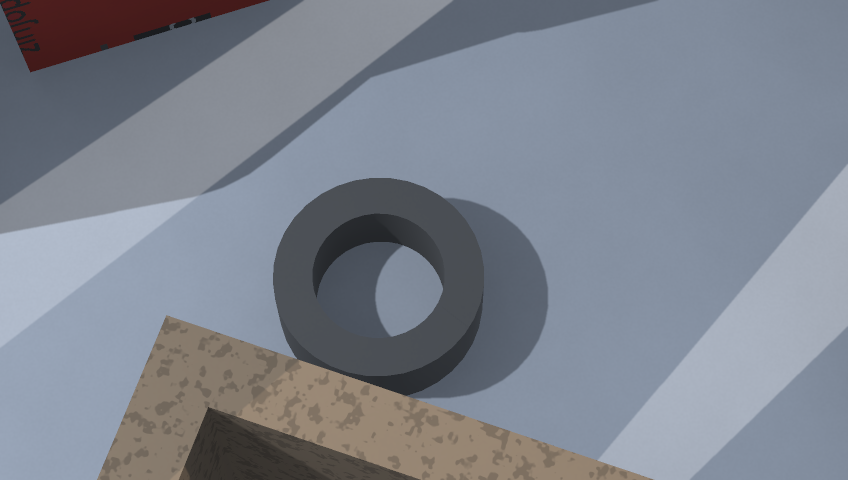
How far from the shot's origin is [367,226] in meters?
0.483

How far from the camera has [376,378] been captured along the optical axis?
1.519ft

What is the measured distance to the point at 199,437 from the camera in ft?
1.164

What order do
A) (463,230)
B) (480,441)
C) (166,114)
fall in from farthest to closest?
(166,114) > (463,230) > (480,441)

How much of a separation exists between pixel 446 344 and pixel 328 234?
0.040 metres

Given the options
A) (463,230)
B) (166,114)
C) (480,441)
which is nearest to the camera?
(480,441)

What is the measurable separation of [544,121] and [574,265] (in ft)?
0.133

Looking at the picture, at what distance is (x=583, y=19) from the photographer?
0.516 metres

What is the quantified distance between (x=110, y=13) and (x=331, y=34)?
58mm

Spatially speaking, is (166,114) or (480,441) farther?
(166,114)

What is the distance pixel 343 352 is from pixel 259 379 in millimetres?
108

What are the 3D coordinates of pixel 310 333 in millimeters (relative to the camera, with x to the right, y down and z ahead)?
(-27, 22, 465)

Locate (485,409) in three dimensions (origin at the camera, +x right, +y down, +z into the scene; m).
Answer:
(0.015, 0.042, 0.478)

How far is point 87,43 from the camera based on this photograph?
0.507m

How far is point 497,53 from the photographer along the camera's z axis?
51.3 cm

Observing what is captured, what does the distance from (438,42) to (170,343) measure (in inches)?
7.04

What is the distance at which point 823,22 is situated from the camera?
0.516m

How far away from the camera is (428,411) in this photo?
0.353 meters

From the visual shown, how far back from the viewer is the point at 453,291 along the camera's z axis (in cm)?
46.9

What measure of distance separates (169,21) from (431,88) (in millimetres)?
71

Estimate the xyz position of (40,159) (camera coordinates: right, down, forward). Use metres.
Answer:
(-0.099, -0.021, 0.503)
